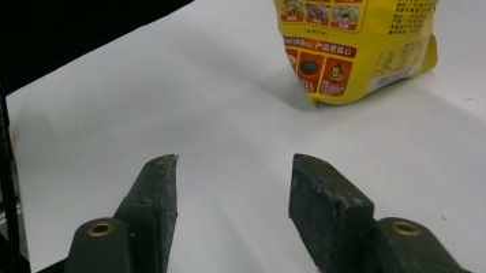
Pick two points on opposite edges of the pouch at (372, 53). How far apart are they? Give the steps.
Real size ≈ 10.4 cm
Endpoints: (286, 53), (437, 53)
Size in pixels = 437 - 286 = 151 px
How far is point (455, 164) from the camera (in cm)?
17.2
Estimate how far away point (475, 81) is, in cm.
20.3
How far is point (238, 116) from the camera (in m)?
0.236
